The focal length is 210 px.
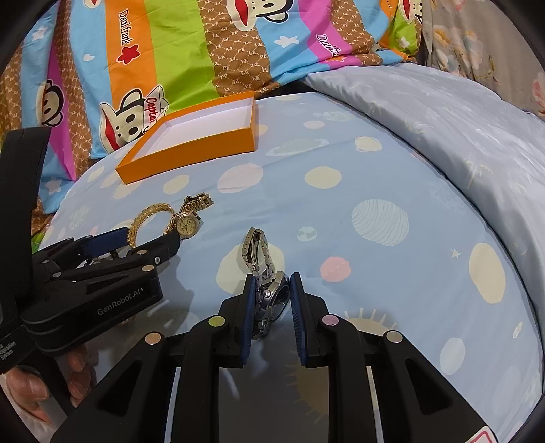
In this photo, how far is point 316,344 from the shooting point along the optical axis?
0.065 m

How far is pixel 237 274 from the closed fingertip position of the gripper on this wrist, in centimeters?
2.9

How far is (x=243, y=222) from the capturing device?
6.69 inches

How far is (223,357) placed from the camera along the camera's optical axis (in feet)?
0.201

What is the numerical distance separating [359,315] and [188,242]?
139 millimetres

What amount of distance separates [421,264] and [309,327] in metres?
0.103

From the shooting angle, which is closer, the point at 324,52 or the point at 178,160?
the point at 178,160

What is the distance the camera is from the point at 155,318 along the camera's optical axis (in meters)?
0.125

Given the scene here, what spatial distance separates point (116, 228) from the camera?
197 millimetres

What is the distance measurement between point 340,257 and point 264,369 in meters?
0.086

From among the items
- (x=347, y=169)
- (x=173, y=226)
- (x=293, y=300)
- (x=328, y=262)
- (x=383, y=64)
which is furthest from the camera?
(x=383, y=64)

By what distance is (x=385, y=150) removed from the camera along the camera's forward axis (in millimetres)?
210

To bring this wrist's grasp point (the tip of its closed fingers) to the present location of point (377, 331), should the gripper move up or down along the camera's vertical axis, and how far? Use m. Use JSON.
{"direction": "down", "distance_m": 0.023}

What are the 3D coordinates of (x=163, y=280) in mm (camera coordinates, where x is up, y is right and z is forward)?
(-40, -85, 145)

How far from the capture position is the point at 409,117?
20.3 centimetres

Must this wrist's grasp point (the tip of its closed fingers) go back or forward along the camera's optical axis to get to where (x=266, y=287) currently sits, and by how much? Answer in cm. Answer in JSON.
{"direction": "back", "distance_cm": 1.9}

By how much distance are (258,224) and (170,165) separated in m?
0.164

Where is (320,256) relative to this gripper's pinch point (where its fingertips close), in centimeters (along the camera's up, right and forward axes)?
(1.8, 3.0, 1.0)

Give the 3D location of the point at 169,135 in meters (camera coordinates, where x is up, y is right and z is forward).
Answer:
(0.180, -0.200, 0.341)

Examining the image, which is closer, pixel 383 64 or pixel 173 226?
pixel 173 226

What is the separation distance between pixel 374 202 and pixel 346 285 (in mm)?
80

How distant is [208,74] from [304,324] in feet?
1.837

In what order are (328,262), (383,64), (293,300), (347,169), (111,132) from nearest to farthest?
1. (293,300)
2. (328,262)
3. (347,169)
4. (111,132)
5. (383,64)

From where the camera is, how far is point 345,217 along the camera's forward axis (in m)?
0.157

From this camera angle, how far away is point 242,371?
9.9 cm

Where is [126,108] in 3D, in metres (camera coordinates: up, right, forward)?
(0.307, -0.374, 0.374)

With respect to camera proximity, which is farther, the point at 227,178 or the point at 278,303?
the point at 227,178
